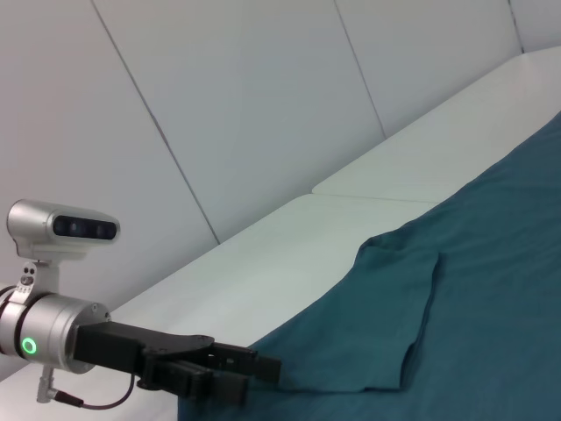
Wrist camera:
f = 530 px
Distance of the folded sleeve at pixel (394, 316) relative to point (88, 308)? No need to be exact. approximately 0.26 meters
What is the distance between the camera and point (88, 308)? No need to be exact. approximately 0.45 meters
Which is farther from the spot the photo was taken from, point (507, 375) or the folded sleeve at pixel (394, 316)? the folded sleeve at pixel (394, 316)
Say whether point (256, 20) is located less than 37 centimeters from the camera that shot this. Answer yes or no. no
